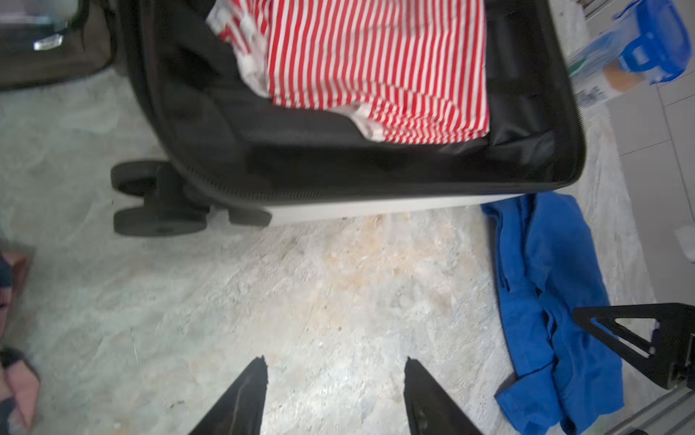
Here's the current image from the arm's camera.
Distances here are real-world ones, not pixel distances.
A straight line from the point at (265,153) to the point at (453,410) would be 20.2 cm long.
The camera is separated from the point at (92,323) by 18.3 cm.
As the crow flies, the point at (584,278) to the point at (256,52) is 46.6 cm.
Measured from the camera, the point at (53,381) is 17.1 cm away.
